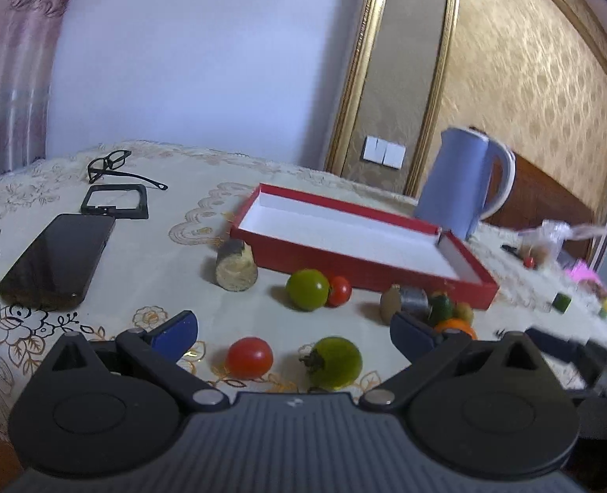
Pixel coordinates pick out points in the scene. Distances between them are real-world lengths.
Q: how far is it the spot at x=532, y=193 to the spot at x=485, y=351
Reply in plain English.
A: Taking depth into account, the spot at x=532, y=193 and the spot at x=485, y=351 are 171.4 centimeters apart.
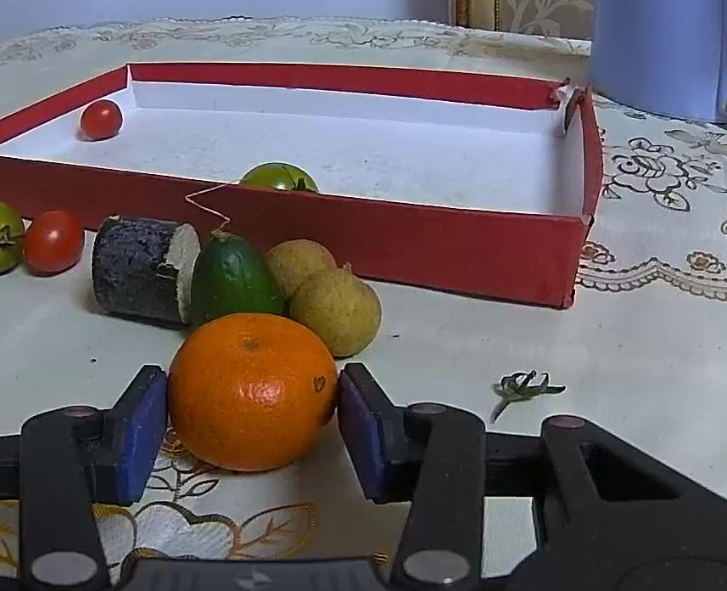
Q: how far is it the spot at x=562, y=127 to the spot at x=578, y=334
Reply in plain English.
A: Taking depth into account, the spot at x=562, y=127 and the spot at x=578, y=334 are 19.6 centimeters apart.
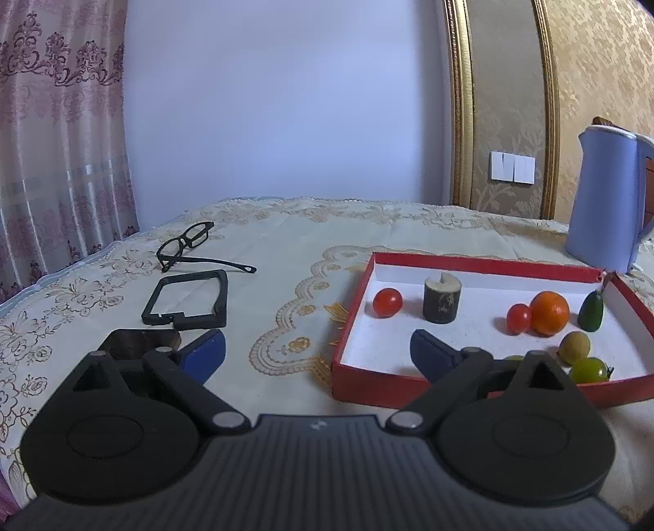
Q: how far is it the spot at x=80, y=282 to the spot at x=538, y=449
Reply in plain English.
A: Taking depth into account, the spot at x=80, y=282 and the spot at x=538, y=449 are 51.2 centimeters apart.
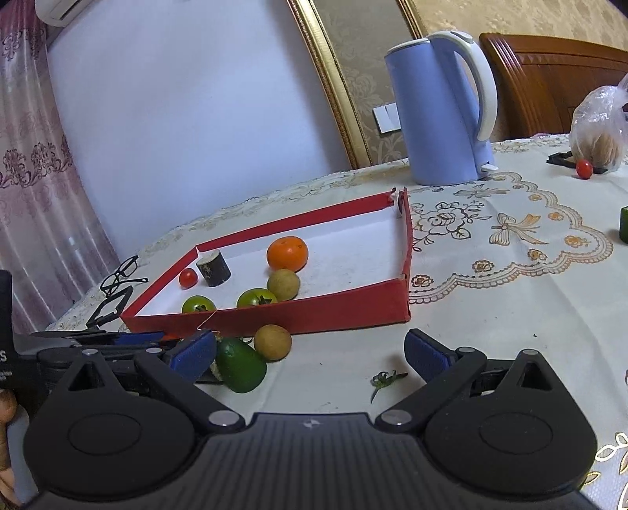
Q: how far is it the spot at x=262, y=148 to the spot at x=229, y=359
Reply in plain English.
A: Taking depth into account, the spot at x=262, y=148 and the spot at x=229, y=359 are 99.3 centimeters apart.
